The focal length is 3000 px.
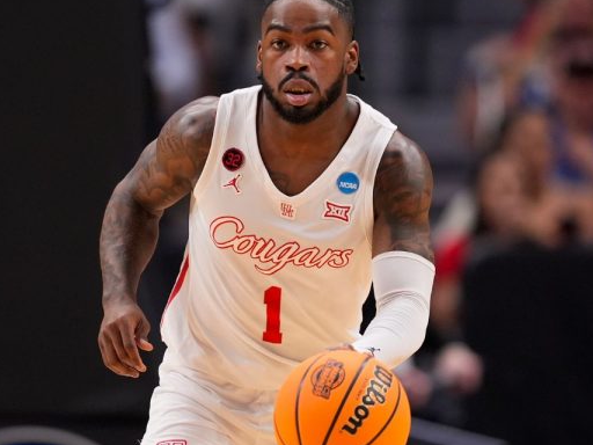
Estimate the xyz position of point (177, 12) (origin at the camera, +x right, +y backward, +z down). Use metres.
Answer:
(-0.72, -18.12, -1.27)

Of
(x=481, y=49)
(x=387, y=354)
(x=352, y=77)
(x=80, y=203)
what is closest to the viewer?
(x=387, y=354)

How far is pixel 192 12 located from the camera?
20320mm

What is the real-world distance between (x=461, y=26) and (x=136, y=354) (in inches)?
591

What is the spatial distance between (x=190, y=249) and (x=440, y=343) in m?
6.90

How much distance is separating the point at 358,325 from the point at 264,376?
0.45 m

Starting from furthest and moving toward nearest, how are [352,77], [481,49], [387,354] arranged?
[481,49] > [352,77] > [387,354]

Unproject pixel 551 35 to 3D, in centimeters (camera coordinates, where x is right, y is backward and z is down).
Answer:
(163, -1917, -119)

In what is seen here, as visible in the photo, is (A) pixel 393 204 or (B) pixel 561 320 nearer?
(A) pixel 393 204

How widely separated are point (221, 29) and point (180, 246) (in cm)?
638

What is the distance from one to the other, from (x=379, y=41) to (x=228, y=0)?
1.80m

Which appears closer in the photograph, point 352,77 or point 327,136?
point 327,136

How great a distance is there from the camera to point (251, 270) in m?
9.78

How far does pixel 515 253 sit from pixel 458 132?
6.17m

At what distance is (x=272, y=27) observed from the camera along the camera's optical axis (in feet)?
29.7

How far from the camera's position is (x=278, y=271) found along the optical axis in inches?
382

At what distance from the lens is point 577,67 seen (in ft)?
61.1

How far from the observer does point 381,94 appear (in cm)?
2279

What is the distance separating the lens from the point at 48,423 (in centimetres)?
1247

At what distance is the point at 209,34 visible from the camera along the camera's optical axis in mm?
21462

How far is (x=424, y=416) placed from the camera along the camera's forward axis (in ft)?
53.3

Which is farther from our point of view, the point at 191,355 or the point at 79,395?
the point at 79,395

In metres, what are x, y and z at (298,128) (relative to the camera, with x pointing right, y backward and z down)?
(0.01, -9.46, -0.30)
